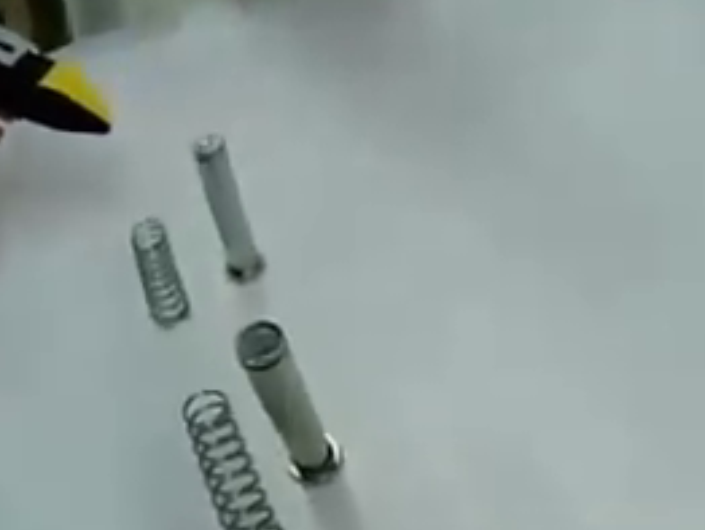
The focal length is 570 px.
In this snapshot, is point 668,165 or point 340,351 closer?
point 340,351

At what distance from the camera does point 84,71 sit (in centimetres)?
44.8

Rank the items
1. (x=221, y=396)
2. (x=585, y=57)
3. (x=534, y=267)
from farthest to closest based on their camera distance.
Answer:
(x=585, y=57), (x=534, y=267), (x=221, y=396)

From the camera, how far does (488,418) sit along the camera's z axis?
164mm

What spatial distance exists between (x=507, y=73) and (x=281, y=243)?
0.624ft

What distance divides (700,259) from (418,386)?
0.426ft

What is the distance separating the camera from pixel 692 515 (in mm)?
129

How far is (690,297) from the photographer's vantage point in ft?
0.617

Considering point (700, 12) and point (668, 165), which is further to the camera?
point (700, 12)

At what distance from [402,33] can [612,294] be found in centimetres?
27.7

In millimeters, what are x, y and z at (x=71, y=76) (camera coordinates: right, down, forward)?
(-150, -97, 258)

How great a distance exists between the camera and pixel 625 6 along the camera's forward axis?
1.431 feet

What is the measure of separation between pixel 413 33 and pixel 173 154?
195 millimetres

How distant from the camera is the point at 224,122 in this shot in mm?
323

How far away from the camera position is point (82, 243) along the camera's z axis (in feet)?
0.856

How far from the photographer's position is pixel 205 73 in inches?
15.14

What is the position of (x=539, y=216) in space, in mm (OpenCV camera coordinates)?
(77, -21, 230)

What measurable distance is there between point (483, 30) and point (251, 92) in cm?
17.4

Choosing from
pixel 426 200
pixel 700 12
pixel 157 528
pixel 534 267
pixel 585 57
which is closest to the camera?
pixel 157 528

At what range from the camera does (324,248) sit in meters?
0.230

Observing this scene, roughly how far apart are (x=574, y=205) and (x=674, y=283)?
0.190 feet

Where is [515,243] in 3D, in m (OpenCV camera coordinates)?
(0.064, -0.009, 0.220)
